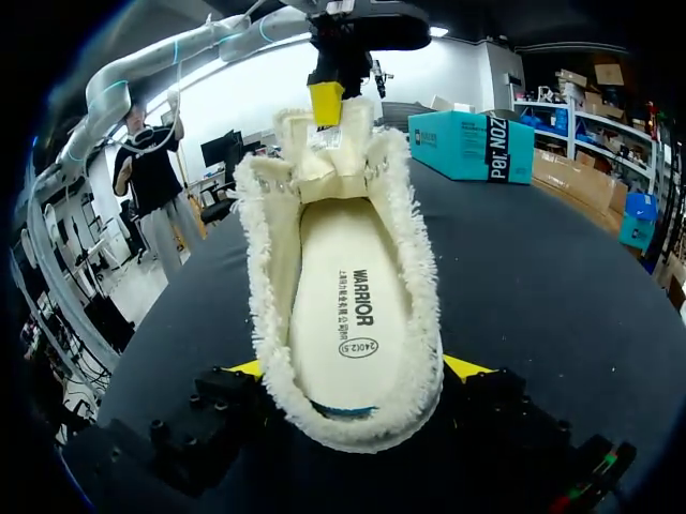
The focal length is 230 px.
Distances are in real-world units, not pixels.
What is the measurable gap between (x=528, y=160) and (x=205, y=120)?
3.87 meters

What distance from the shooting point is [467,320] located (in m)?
0.13

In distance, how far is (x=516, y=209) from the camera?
0.893ft

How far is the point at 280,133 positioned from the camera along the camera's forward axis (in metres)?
0.16

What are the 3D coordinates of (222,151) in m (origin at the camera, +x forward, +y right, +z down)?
(2.245, -1.767, -1.592)

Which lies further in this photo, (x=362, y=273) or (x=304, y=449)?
(x=362, y=273)

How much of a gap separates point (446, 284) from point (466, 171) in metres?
0.34

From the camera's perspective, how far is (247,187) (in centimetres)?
9.8

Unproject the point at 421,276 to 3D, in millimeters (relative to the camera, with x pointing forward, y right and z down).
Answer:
(81, 24, 1)

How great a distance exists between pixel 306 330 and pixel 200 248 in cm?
28.0

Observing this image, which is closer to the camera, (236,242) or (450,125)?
(236,242)

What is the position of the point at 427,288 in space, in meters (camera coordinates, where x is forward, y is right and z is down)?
(0.078, 0.025, 0.006)

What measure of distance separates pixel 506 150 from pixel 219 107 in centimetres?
374.2

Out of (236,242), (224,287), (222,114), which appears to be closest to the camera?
(224,287)

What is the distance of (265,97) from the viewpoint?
7.663 feet

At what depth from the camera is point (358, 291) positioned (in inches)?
4.59

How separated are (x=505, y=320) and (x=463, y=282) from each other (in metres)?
0.05

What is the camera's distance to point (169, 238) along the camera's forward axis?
1180 millimetres

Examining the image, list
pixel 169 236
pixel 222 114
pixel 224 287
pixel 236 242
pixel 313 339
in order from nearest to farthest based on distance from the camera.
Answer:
pixel 313 339, pixel 224 287, pixel 236 242, pixel 169 236, pixel 222 114

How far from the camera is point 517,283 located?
0.15 metres

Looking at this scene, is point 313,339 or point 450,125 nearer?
point 313,339

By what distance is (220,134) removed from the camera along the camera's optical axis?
7.984 ft

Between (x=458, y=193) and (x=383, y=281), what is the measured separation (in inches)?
11.64
